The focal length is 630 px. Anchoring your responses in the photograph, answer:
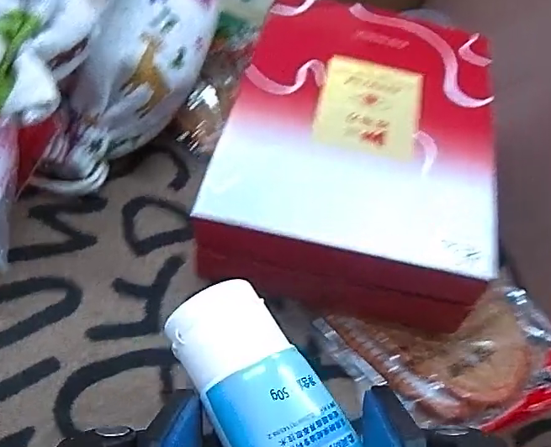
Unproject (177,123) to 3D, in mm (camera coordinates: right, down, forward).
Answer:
(-44, -45, 276)

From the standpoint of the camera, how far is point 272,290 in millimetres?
229

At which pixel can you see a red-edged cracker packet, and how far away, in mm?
(463, 358), 227 mm

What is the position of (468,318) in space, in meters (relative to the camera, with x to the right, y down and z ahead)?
(0.076, 0.037, 0.238)

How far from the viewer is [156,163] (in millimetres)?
267

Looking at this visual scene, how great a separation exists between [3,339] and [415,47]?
0.205 meters

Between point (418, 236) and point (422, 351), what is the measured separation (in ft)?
0.158

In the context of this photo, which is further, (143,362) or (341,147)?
(341,147)

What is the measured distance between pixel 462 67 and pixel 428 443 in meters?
0.198

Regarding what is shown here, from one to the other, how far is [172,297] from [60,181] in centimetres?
6.3

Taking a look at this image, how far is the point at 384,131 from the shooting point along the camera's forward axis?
234 mm

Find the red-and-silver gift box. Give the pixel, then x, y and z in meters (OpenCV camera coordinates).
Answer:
(350, 156), at (0.027, -0.024, 0.224)

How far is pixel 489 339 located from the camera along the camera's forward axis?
235mm

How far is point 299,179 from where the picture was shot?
0.216 m

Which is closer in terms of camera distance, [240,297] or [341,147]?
[240,297]

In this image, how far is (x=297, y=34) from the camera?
26.4 cm

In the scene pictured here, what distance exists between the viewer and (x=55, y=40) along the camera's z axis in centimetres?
18.2

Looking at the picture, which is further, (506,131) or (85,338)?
(506,131)

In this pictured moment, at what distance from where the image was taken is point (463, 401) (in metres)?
0.218

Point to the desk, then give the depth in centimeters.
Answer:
(85, 291), 21.0 centimeters
